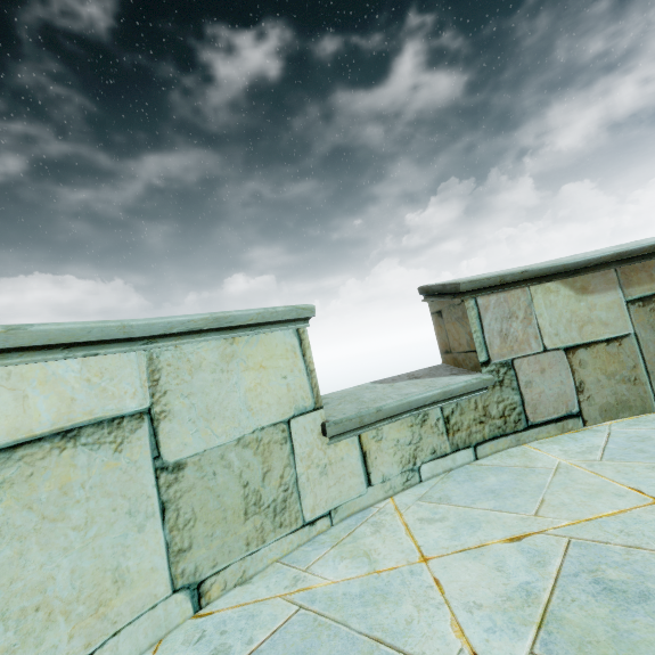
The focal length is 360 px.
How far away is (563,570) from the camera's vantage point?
1.53 metres

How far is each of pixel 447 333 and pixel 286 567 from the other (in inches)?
92.2

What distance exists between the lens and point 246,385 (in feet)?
7.04

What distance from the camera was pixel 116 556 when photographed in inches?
61.5

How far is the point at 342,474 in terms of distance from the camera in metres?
2.45

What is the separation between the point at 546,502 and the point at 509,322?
1.52 m

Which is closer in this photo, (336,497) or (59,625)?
(59,625)

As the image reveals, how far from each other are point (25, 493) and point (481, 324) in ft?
10.1

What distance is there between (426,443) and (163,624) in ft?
6.33

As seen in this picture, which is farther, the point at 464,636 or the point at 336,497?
the point at 336,497

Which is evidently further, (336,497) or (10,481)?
(336,497)

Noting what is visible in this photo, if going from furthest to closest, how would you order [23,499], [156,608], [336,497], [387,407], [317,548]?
[387,407] > [336,497] > [317,548] > [156,608] > [23,499]

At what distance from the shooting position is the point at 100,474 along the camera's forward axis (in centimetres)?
157

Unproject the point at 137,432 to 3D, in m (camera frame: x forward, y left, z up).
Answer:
(1.73, 0.90, -0.50)

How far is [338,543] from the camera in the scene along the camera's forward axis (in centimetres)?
212

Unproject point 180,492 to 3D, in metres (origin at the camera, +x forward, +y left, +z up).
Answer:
(1.82, 0.72, -0.82)

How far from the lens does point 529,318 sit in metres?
3.17

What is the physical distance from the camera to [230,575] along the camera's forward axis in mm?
1906

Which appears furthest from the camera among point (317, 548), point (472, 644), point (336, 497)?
point (336, 497)

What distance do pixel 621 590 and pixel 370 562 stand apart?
3.37ft

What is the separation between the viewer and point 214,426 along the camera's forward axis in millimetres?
1983

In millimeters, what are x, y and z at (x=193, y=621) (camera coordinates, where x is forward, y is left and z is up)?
(1713, 621, -1359)

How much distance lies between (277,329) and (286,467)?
84 centimetres
